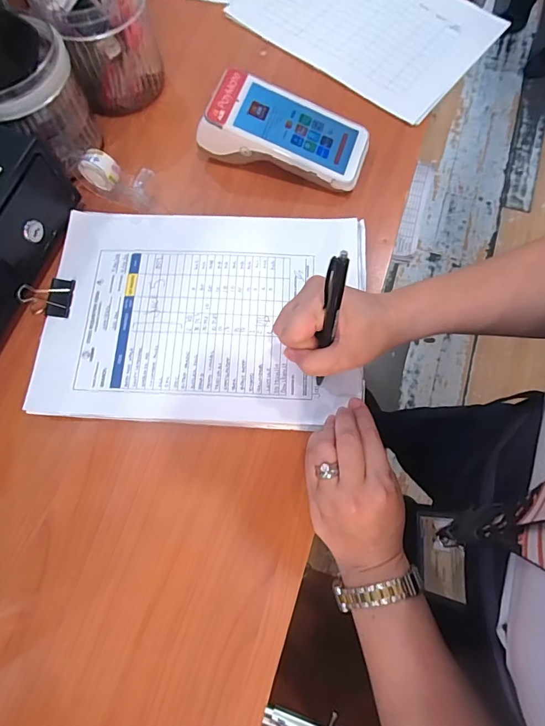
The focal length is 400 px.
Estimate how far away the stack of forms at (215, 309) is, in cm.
38.2
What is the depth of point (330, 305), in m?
0.301
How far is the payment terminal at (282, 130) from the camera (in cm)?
42.4
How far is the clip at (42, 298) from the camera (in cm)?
38.5
